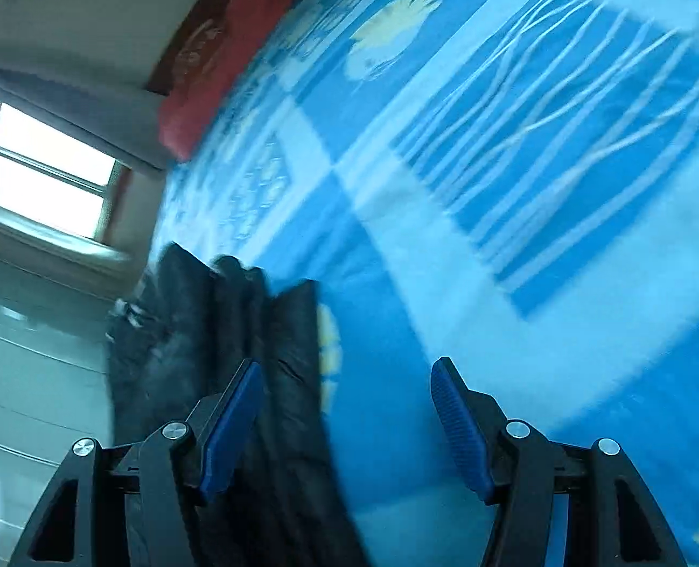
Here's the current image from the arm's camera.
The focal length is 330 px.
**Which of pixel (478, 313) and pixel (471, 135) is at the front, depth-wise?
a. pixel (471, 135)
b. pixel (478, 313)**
b. pixel (478, 313)

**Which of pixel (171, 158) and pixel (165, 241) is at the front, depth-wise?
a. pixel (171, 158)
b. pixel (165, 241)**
b. pixel (165, 241)

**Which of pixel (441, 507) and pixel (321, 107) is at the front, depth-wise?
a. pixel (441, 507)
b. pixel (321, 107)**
a. pixel (441, 507)

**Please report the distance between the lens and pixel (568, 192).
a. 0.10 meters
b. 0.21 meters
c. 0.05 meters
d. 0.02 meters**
a. 0.10 meters

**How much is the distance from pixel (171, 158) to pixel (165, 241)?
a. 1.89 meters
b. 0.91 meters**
b. 0.91 meters

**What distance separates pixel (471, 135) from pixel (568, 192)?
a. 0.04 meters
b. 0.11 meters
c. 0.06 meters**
c. 0.06 meters

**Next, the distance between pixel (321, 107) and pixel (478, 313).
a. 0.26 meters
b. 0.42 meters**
a. 0.26 meters

